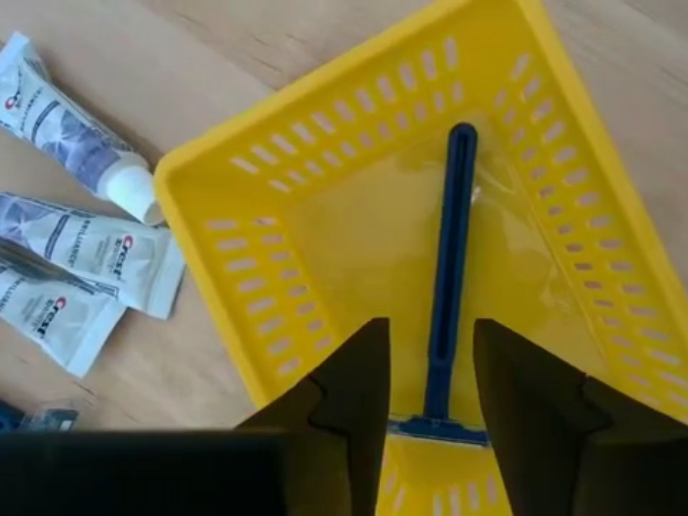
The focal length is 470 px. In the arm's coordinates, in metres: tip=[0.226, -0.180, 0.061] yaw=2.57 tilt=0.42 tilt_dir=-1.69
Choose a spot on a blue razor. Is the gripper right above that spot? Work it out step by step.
Blue razor: pixel (449, 260)
Spot straight below the gripper: (452, 318)
Gap right in the picture ≈ 0.000 m
Gap up in the picture ≈ 0.021 m
Picture right, in the arm's axes = (cos(yaw), sin(yaw)) = (cos(2.57), sin(2.57)) = (-0.841, 0.541)
Picture up, in the arm's axes = (-sin(yaw), cos(yaw)) = (-0.541, -0.841)
Move = gap right × picture right + gap up × picture up = 0.000 × (-0.841, 0.541) + 0.021 × (-0.541, -0.841) = (-0.011, -0.018) m
Goal = tip + move = (0.226, -0.180) + (-0.011, -0.018) = (0.215, -0.198) m
Length of the move = √((-0.011)² + (-0.018)²) = 0.021 m
Lined up (within 0.02 m)? 0.021 ≥ 0.02, so no
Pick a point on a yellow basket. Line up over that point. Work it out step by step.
Yellow basket: pixel (217, 158)
Spot straight below the gripper: (452, 318)
Gap right in the picture ≈ -0.063 m
Gap up in the picture ≈ 0.050 m
Picture right, in the arm's axes = (cos(yaw), sin(yaw)) = (cos(2.57), sin(2.57)) = (-0.841, 0.541)
Picture up, in the arm's axes = (-sin(yaw), cos(yaw)) = (-0.541, -0.841)
Move = gap right × picture right + gap up × picture up = -0.063 × (-0.841, 0.541) + 0.050 × (-0.541, -0.841) = (0.026, -0.076) m
Goal = tip + move = (0.226, -0.180) + (0.026, -0.076) = (0.252, -0.256) m
Length of the move = √(0.026² + (-0.076)²) = 0.080 m
Already lined up (within 0.02 m)? 0.080 ≥ 0.02, so no
